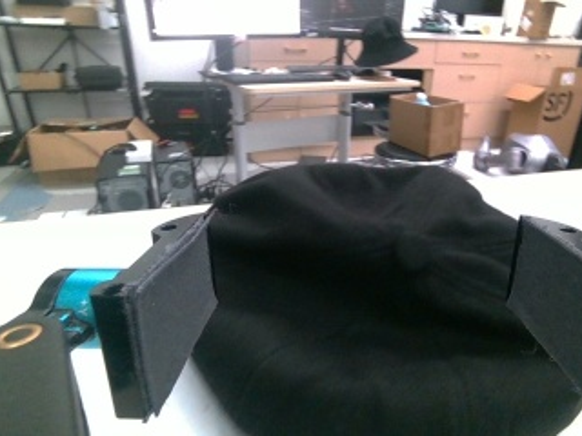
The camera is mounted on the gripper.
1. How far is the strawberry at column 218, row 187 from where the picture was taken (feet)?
I don't see any strawberry in this image.
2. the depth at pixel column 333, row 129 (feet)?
6.8 ft.
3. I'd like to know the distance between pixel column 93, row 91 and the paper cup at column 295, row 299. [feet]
This photo doesn't show any paper cup.
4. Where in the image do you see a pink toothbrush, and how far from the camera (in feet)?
The camera can't see the pink toothbrush from here.
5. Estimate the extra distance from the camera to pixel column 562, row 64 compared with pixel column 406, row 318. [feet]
8.8 ft.
